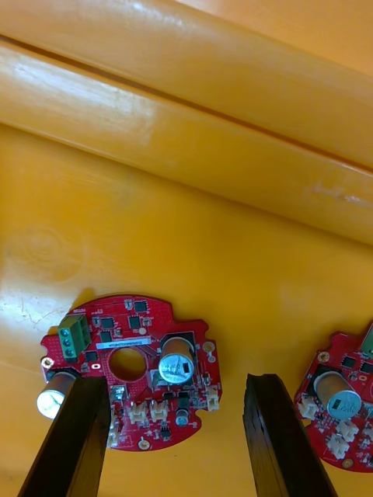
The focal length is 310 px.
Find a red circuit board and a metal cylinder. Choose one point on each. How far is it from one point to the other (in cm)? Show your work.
Red circuit board: pixel (147, 330), depth ≈ 15.2 cm
Metal cylinder: pixel (338, 399), depth ≈ 13.7 cm
Gap across the image ≈ 9.2 cm
Depth gap = 15.2 - 13.7 = 1.5 cm
Total distance = √(gap across the image² + depth gap²) = √(9.2² + 1.5²) = 9.3 cm
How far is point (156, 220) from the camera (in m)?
0.14
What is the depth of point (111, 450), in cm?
19.1
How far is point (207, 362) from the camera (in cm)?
15.3
